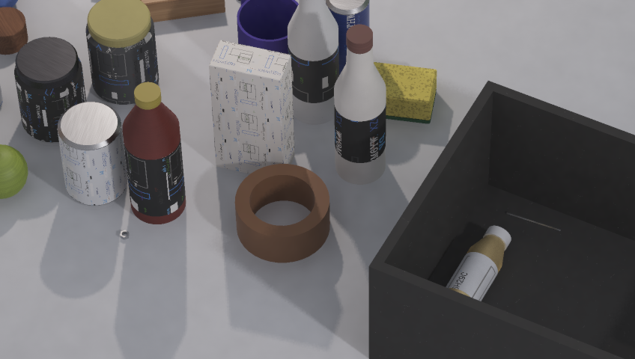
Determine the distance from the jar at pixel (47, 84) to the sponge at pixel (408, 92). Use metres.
About 0.43 m, straight-line.
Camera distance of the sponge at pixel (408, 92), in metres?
Approximately 3.18 m.
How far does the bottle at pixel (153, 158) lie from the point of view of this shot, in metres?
About 3.02 m.
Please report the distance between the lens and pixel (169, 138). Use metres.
Approximately 3.01 m.
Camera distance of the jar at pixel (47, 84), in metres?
The jar at pixel (47, 84) sits about 3.11 m away.
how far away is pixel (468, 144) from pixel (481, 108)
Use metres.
Estimated: 0.04 m.
